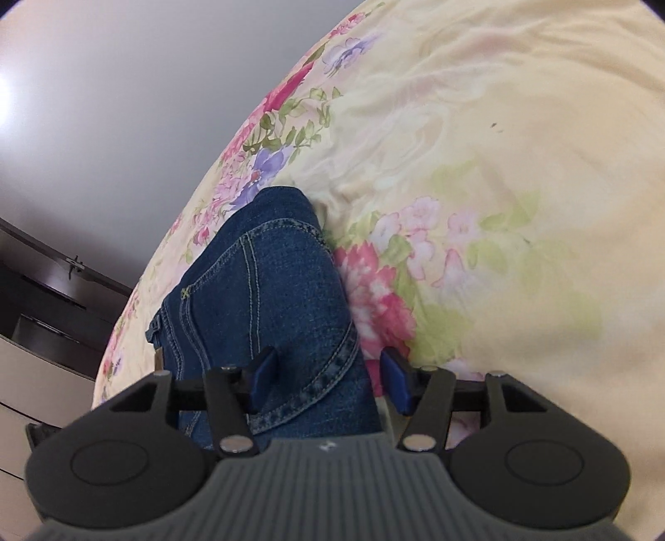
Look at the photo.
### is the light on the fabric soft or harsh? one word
Soft

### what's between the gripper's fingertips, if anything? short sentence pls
Part of a folded blue denim item is between the fingertips.

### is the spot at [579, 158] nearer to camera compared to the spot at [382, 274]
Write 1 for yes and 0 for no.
1

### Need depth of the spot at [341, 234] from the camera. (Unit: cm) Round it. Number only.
20

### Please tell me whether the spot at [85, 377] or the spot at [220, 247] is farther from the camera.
spot at [85, 377]

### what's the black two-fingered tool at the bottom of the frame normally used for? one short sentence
It is used for grasping and picking up objects.

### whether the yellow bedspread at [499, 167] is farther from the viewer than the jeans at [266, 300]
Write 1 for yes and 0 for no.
0

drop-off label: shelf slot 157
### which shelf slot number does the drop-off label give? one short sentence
The label gives shelf slot 157.

